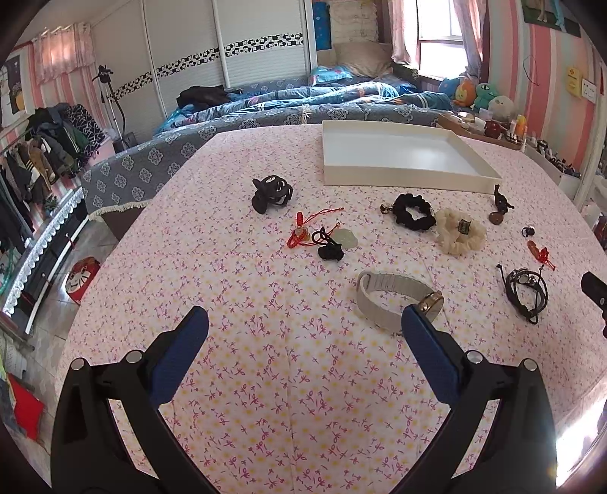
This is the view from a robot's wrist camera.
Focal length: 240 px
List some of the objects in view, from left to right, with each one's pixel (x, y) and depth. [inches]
black hair claw clip: [274, 189], 11.8 in
red string pendant: [301, 235], 10.5 in
black hair claw clip: [329, 249], 9.6 in
white rectangular tray: [357, 153], 16.6 in
blue blanket: [369, 92], 50.6 in
beige pillow: [371, 59], 74.1 in
black scrunchie: [403, 217], 10.5 in
beige wristwatch: [430, 301], 6.2 in
beige scrunchie: [451, 241], 9.1 in

